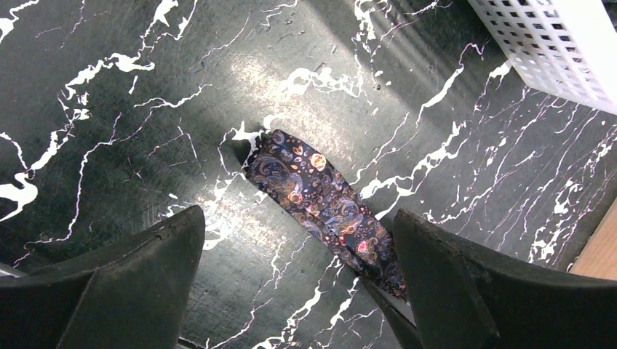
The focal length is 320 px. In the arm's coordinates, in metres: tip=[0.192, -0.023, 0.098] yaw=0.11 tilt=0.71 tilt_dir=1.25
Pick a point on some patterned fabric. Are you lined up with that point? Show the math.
Patterned fabric: at (292, 174)
Spot straight below the gripper: (266, 181)
Gap right in the image ≈ 0.018 m
Gap up in the image ≈ 0.005 m
Image right, in the arm's axes = (cos(yaw), sin(yaw)) = (cos(0.11), sin(0.11)) = (0.994, 0.110)
Image up, in the arm's axes = (-sin(yaw), cos(yaw)) = (-0.110, 0.994)
Move = gap right * image right + gap up * image up = 0.018 * (0.994, 0.110) + 0.005 * (-0.110, 0.994) = (0.017, 0.007) m
Goal = tip + move = (0.192, -0.023) + (0.017, 0.007) = (0.209, -0.016) m
Length of the move = sqrt(0.017^2 + 0.007^2) = 0.018 m
Lined up (within 0.02 m)? 0.018 < 0.02, so yes
